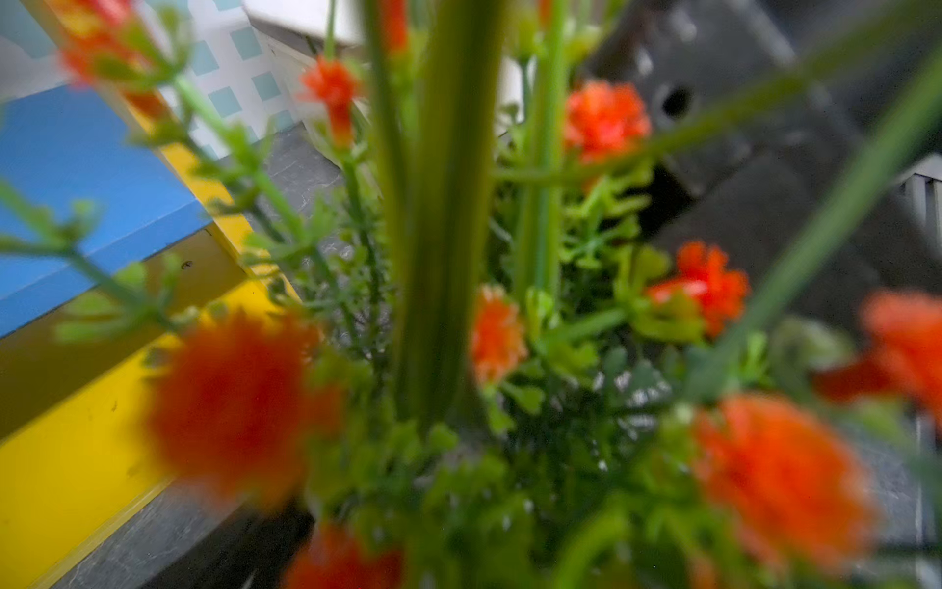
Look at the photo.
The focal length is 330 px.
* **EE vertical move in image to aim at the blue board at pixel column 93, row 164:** Up.
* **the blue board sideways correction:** 19 centimetres left.
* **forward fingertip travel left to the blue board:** 11 centimetres.
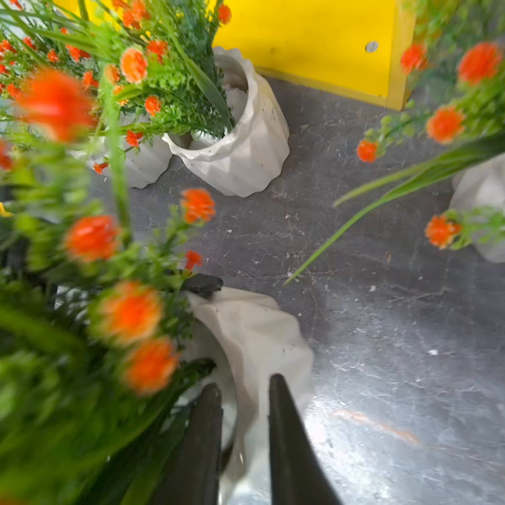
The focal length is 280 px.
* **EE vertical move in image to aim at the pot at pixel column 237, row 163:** Up.
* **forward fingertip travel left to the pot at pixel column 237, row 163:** 16 centimetres.
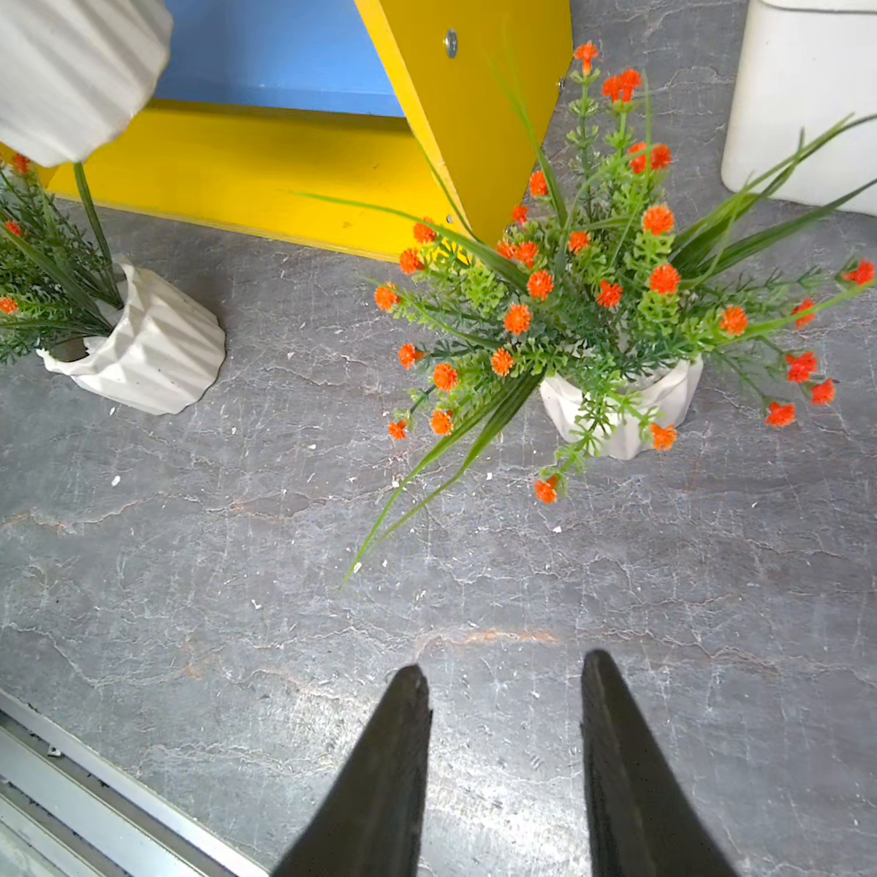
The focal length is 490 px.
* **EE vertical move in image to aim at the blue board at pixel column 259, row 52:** Up.
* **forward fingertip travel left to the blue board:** 26 centimetres.
